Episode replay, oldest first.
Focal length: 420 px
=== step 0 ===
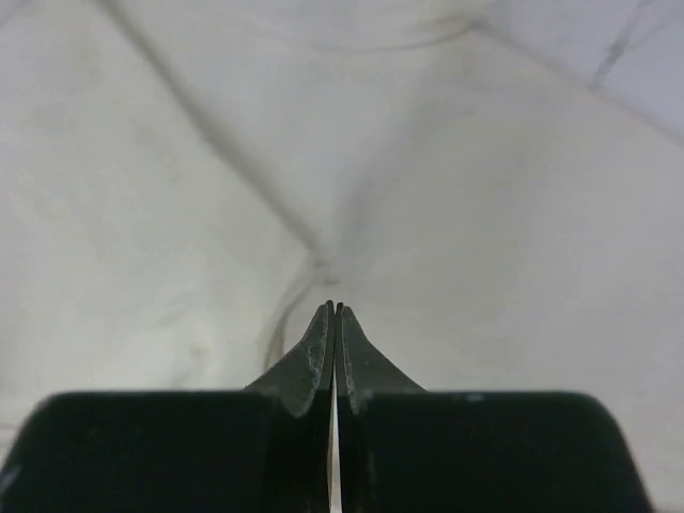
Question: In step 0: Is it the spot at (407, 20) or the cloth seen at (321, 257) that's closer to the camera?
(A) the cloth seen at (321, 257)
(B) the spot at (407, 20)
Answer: B

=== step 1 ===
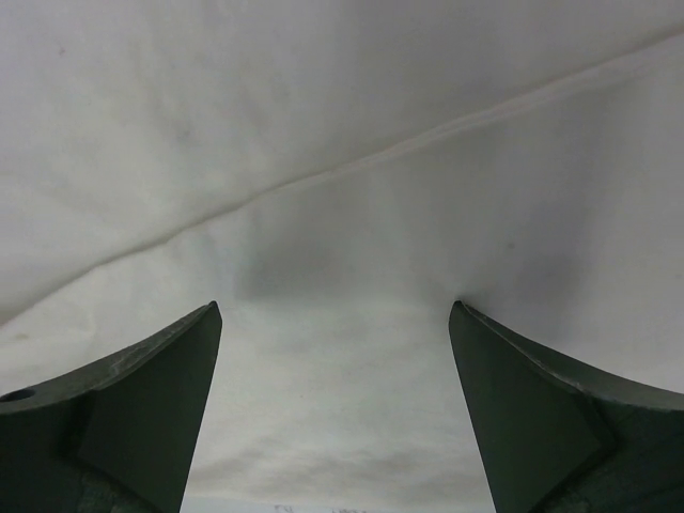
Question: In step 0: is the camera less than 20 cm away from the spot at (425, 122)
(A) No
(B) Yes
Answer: B

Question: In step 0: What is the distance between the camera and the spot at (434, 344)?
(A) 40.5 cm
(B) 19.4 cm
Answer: B

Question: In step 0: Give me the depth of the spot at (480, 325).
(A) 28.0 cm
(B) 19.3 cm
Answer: B

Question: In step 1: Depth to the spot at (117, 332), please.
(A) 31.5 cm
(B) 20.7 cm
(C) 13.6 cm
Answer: B

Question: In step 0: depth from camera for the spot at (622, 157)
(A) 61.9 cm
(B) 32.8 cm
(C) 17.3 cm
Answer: C

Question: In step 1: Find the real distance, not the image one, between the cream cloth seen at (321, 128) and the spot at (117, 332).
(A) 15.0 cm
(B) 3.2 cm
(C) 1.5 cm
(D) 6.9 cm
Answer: A

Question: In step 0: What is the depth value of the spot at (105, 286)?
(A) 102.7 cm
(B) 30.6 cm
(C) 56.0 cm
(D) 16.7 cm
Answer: D

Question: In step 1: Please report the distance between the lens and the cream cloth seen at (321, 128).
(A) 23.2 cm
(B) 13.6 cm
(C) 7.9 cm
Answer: B

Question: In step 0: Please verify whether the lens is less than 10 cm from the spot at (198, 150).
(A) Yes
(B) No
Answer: B

